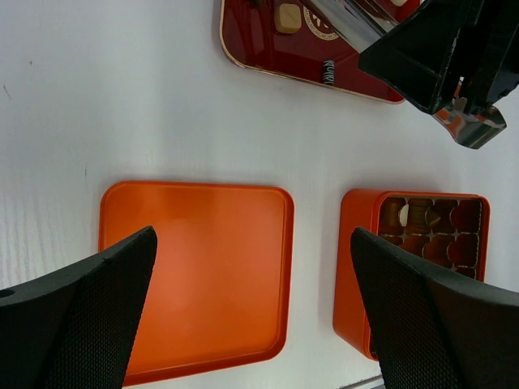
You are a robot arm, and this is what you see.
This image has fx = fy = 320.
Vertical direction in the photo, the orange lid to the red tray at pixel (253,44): up.
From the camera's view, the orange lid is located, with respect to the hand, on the left.
